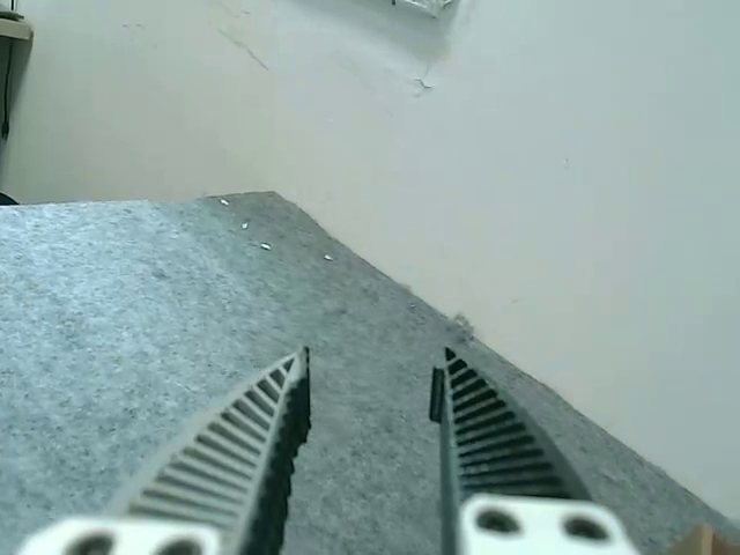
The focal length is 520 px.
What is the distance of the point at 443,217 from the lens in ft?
1.954

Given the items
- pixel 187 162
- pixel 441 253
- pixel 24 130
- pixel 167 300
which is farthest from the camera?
pixel 24 130

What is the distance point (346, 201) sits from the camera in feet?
2.187

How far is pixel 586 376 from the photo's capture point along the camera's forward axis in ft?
1.780

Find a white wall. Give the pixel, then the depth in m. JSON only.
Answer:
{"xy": [554, 174], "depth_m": 0.513}

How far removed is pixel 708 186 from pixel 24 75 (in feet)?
4.004

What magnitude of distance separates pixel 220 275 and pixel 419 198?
256 mm

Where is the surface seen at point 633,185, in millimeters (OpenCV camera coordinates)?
(241, -86, 475)

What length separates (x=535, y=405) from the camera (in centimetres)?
51.9

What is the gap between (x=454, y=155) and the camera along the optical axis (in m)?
0.569

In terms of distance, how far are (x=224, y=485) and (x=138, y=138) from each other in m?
0.937

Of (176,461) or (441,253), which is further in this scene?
(441,253)

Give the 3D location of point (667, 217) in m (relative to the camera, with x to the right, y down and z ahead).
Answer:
(0.268, -0.055, 0.466)

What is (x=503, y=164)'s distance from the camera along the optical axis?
1.772 feet

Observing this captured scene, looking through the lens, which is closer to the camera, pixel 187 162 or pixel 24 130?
pixel 187 162

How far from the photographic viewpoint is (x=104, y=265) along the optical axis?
0.411m

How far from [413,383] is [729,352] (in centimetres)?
28.4

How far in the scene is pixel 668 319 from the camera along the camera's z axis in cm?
48.8
